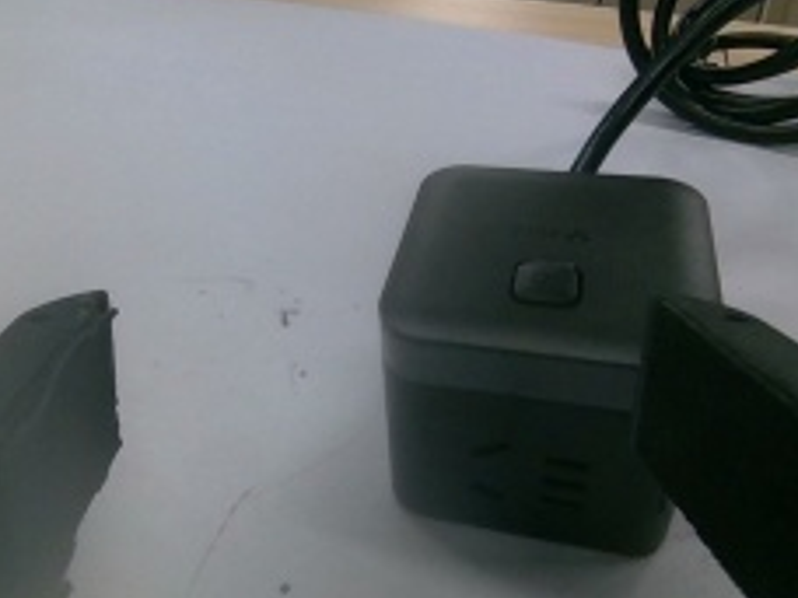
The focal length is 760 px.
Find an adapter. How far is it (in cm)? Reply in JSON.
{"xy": [540, 253], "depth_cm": 14.6}
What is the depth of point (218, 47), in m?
0.398
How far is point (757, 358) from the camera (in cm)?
7.9
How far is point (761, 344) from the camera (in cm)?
8.2
